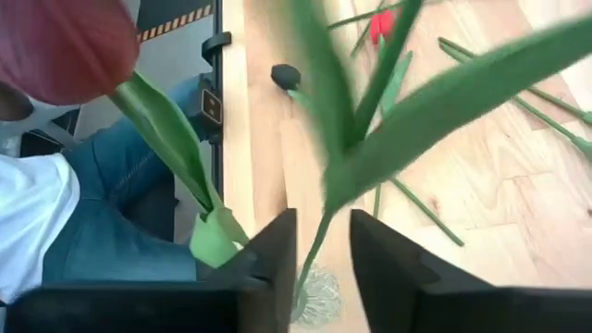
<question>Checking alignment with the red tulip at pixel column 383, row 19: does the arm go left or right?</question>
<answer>Right</answer>
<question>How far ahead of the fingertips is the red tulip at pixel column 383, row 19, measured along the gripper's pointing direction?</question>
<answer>Roughly 341 millimetres</answer>
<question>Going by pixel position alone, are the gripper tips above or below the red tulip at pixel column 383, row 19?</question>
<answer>Below</answer>
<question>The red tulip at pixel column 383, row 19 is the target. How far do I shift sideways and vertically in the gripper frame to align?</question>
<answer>Right: 102 millimetres, then up: 101 millimetres</answer>
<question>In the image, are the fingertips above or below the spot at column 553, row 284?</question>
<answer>Above</answer>
